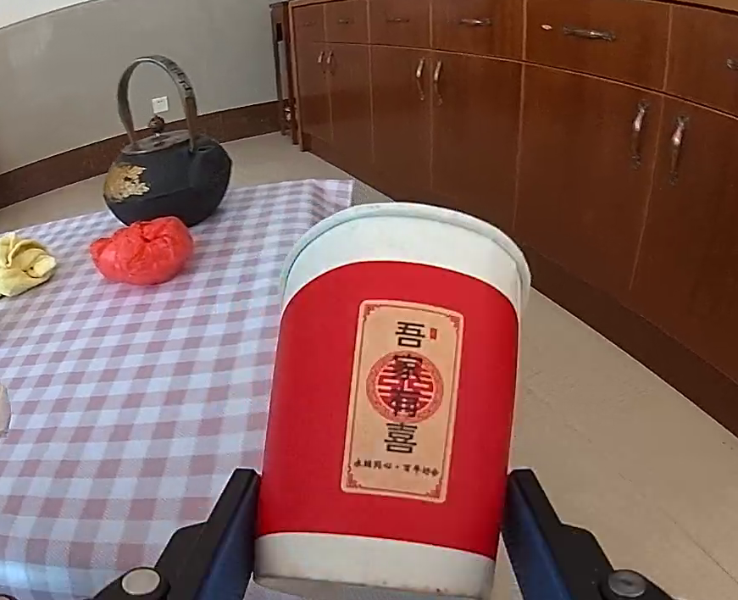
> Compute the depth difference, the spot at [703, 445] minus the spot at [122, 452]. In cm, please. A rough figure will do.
52 cm
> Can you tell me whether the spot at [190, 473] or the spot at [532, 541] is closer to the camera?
the spot at [532, 541]
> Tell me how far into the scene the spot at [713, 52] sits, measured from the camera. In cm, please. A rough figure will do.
64 cm
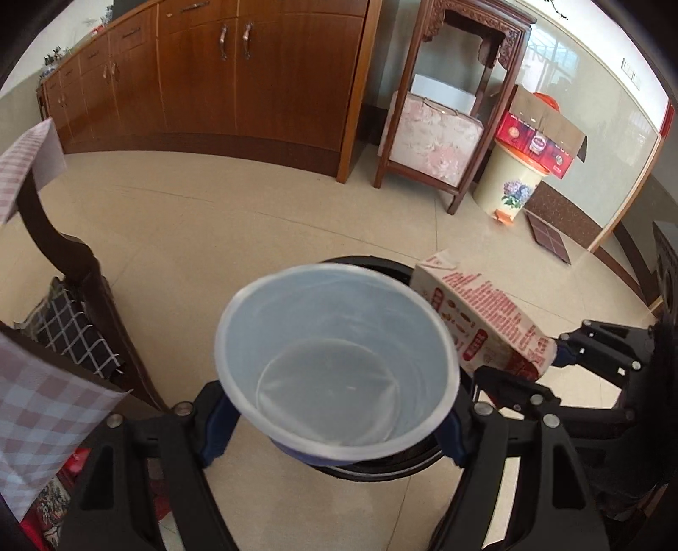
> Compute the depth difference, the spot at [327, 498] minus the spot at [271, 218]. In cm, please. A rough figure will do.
-35 cm
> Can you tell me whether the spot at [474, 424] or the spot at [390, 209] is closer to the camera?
the spot at [474, 424]
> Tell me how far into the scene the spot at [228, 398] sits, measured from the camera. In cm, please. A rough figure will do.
8 cm
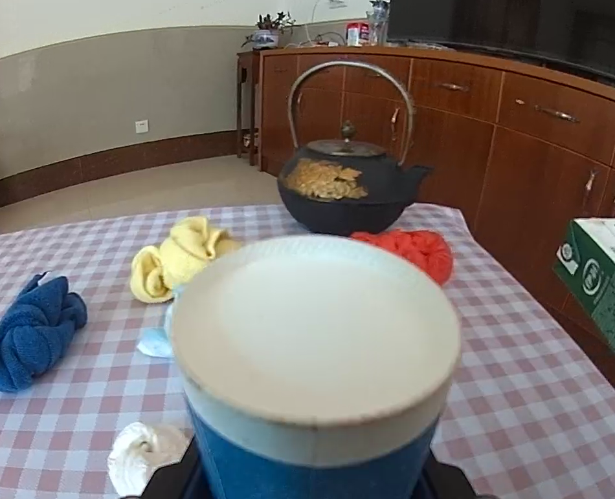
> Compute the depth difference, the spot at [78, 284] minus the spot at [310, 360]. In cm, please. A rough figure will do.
28 cm
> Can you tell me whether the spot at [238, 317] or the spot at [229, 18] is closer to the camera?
the spot at [238, 317]
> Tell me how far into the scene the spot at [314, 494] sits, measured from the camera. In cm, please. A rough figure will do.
6 cm
